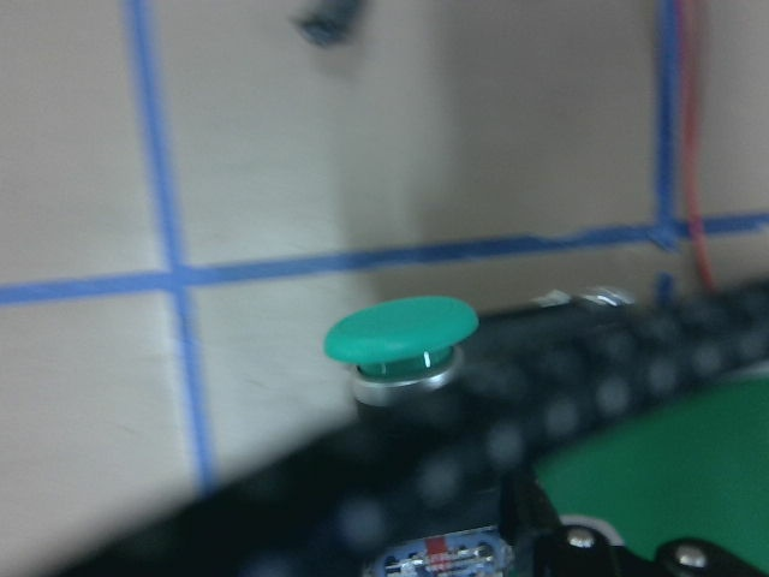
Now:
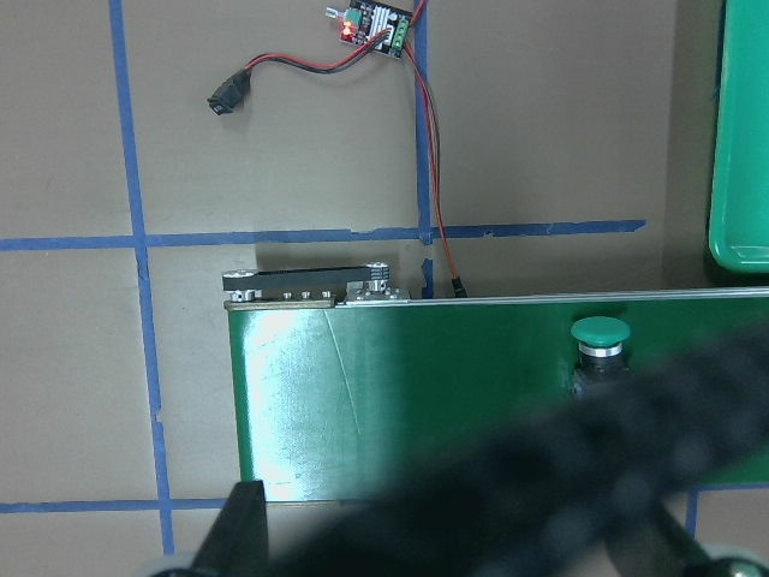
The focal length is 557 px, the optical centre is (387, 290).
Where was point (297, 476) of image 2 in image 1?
out of view
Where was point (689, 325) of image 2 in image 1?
out of view
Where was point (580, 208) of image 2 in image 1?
out of view
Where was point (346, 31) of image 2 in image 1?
out of view
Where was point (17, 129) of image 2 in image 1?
out of view
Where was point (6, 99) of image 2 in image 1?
out of view
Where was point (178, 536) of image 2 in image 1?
out of view
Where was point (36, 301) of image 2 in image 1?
out of view
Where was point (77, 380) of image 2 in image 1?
out of view
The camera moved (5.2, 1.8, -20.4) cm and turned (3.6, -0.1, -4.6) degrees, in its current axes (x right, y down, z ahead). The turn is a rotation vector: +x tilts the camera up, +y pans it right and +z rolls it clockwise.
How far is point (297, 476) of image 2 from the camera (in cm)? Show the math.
Match in image 1: out of view, so can't triangulate
Depth ≈ 42.6 cm
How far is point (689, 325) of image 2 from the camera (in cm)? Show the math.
Match in image 1: out of view, so can't triangulate
Depth ≈ 40.5 cm
